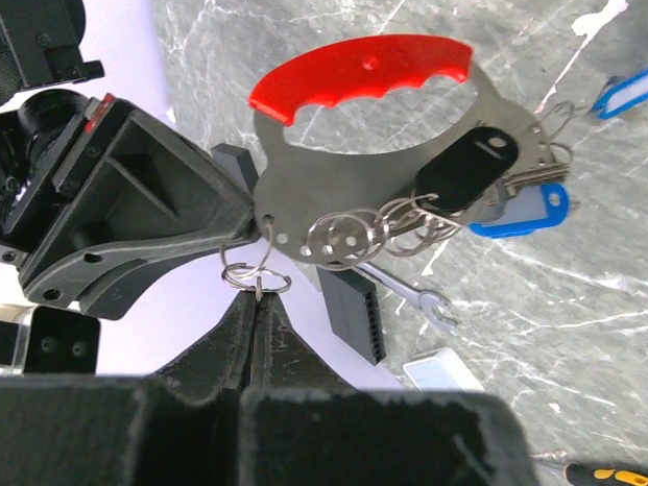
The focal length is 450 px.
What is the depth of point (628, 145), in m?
0.263
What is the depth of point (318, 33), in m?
0.433
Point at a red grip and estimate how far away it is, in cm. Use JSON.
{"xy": [364, 66], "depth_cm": 17.1}
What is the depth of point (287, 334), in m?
0.099
